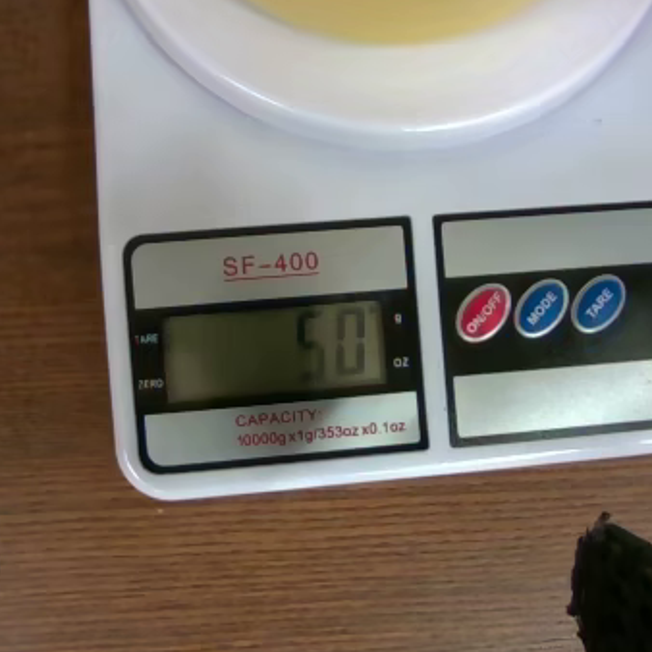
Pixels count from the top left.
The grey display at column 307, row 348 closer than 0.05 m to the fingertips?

no

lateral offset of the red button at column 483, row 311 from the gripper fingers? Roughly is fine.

The lateral offset of the red button at column 483, row 311 from the gripper fingertips is 0.05 m to the right.

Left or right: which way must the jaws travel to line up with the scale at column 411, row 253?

Horizontally, the scale at column 411, row 253 is offset from the gripper to the right.

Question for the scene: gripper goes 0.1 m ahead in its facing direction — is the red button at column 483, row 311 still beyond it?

no

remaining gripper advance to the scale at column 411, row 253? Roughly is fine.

Projected onto the approach axis, the distance from the fingertips to the scale at column 411, row 253 comes to 0.07 m.

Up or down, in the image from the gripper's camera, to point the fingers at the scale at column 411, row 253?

For the fingers to point right at the scale at column 411, row 253, the wrist-cam view says move up.

